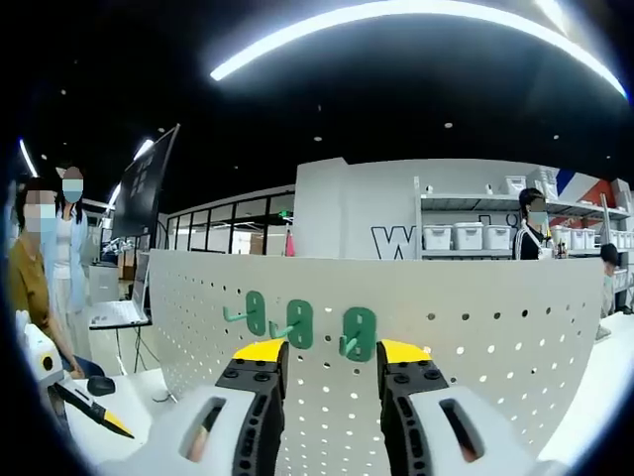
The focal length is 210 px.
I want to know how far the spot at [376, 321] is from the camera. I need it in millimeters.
About 143mm
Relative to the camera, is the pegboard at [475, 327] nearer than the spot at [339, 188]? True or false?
True
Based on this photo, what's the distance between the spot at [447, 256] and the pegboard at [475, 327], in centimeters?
About 224.1cm
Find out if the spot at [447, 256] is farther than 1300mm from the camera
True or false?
True
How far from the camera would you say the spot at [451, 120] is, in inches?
About 70.2in
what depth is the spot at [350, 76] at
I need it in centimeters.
About 149.0cm
